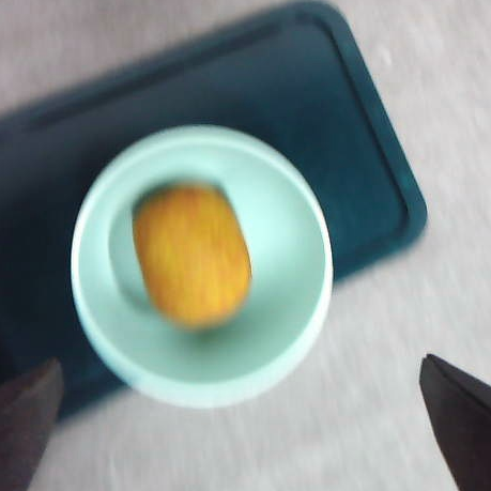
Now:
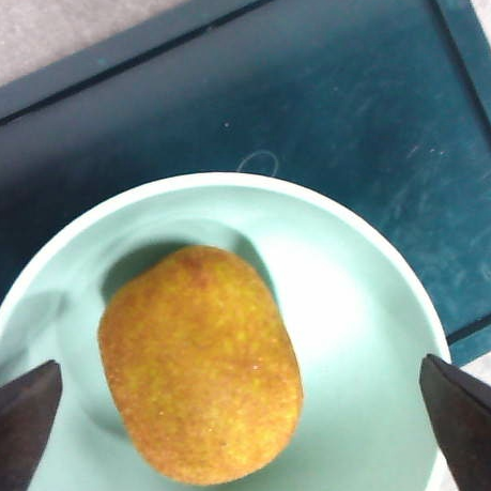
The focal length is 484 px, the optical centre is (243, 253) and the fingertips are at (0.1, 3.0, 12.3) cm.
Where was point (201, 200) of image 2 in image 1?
[196, 155]
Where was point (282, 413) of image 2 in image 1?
[239, 280]
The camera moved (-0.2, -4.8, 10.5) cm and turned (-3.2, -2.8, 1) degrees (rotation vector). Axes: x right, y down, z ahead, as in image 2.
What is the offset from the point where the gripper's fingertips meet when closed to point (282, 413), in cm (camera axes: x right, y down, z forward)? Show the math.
Match in image 1: (239, 280)
Lens distortion: small
Without the rotation = (239, 280) rotated by (3.2, 2.8, -1) degrees = (263, 253)
Parallax in y = 253 − 413 = -160 px
Pixels from centre = 253 − 253 = 0 px
Depth = (focal length × move down − pixels from centre × move ahead) ÷ parallax = (484 × (-4.8) − 0 × 10.5) ÷ (-160) = (-2323.2 − 0) ÷ (-160) = -2323.2 ÷ (-160) = 14.5 cm
Right of the camera = (x − centre x) × depth ÷ focal length = (282 − 243) × 14.5 ÷ 484 = 1.2 cm
Down from the camera = (y − centre y) × depth ÷ focal length = (413 − 253) × 14.5 ÷ 484 = 4.8 cm
From the fingertips = (right, down, depth) − fingertips = (1.2, 4.8, 14.5) − (0.1, 3.0, 12.3) = (1.1, 1.8, 2.2) cm
Between the fingers? no
